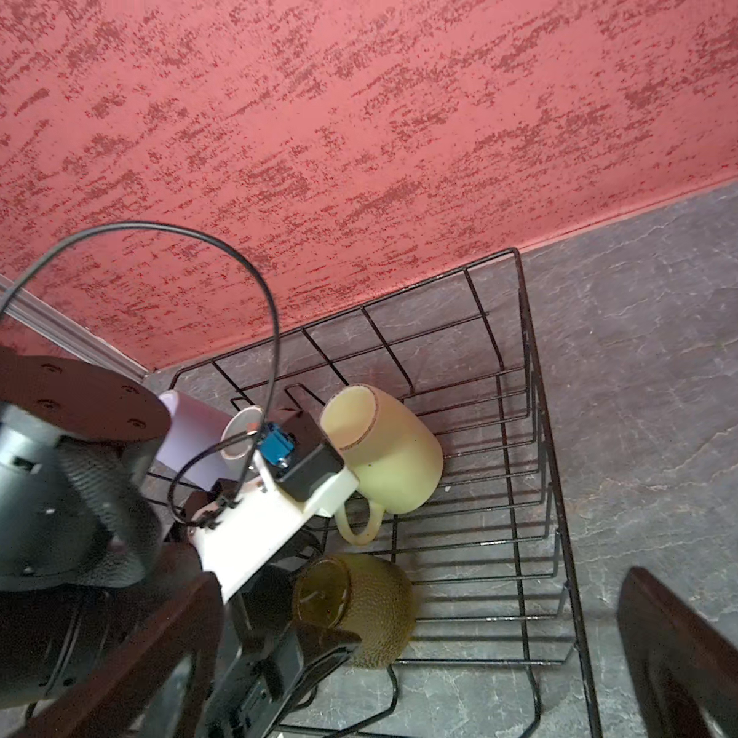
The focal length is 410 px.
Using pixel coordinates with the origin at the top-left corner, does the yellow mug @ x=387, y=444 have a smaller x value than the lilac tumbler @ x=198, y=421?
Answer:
no
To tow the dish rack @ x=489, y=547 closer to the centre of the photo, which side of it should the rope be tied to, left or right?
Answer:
left
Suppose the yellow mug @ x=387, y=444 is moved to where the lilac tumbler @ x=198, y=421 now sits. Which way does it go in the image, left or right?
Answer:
left
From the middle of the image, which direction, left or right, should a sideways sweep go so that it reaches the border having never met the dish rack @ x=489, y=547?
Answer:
left
